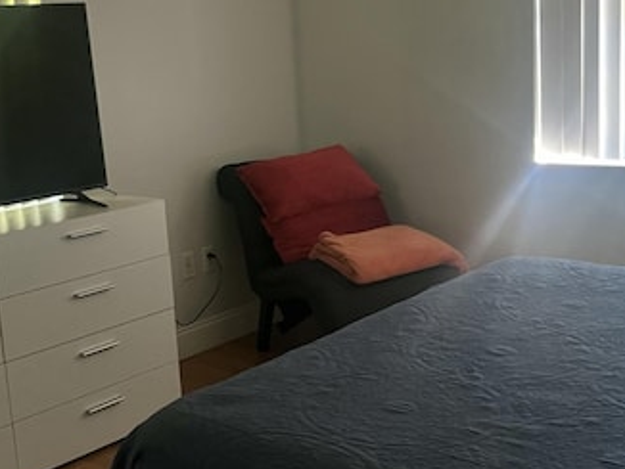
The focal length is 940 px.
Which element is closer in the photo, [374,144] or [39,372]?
[39,372]

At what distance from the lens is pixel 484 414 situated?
177 cm

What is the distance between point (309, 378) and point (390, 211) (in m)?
2.39

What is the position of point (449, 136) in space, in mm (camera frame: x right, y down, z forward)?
(569, -410, 4005)

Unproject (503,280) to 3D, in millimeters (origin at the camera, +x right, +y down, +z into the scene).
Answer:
(514, 124, 2622)

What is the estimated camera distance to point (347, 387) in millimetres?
1909

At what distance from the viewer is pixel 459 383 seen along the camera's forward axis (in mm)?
1923

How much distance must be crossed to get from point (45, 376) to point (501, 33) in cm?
218

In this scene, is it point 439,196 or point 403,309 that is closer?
point 403,309

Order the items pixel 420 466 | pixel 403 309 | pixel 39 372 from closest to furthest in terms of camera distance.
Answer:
1. pixel 420 466
2. pixel 403 309
3. pixel 39 372

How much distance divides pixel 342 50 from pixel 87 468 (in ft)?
7.19

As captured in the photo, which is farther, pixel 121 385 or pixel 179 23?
pixel 179 23

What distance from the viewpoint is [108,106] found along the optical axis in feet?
11.8

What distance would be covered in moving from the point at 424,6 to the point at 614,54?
2.70 ft

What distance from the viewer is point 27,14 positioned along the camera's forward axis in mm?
3050

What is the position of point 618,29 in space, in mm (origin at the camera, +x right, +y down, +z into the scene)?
(1093, -739, 3490)

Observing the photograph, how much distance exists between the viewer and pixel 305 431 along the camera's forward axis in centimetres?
170

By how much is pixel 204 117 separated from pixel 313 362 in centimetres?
217

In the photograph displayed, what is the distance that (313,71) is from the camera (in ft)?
14.4

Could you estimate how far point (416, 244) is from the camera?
12.2ft

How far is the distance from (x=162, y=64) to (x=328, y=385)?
222 cm

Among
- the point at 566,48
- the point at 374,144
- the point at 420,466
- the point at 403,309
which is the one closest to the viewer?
the point at 420,466

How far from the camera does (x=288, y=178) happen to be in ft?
12.8
